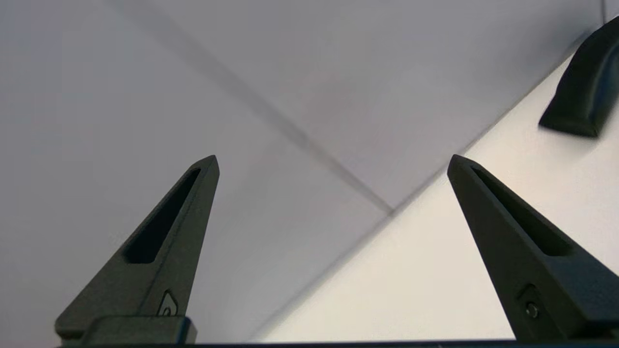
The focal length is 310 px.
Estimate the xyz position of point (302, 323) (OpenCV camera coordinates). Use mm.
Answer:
(-21, 253, 543)

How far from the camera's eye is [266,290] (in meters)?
0.52

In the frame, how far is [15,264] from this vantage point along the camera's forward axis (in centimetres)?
35.3

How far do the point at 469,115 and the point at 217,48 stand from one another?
364 mm

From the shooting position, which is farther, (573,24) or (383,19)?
(573,24)

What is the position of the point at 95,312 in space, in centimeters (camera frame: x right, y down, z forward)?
(-4.3, 2.7, 6.1)

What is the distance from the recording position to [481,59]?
41.5 cm

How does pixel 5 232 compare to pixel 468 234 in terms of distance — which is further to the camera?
pixel 468 234

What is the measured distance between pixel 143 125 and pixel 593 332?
35.7 cm

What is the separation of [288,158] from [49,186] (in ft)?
0.84

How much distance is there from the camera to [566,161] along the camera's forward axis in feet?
1.30

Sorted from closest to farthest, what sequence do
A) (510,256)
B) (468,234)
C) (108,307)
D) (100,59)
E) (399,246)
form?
(108,307) < (510,256) < (100,59) < (468,234) < (399,246)

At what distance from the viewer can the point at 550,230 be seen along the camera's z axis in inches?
3.25

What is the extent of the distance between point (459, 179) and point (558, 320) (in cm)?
5.8

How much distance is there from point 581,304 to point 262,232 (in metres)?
0.41

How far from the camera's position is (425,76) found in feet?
1.31

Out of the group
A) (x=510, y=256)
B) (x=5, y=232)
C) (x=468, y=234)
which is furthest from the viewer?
(x=468, y=234)

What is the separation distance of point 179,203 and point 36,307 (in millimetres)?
456

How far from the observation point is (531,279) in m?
0.08

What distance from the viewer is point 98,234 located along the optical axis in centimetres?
37.0

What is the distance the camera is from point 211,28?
0.964ft

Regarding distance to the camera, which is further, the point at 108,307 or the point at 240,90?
the point at 240,90

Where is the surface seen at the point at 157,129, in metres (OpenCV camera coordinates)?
(-0.165, -0.052, 0.327)
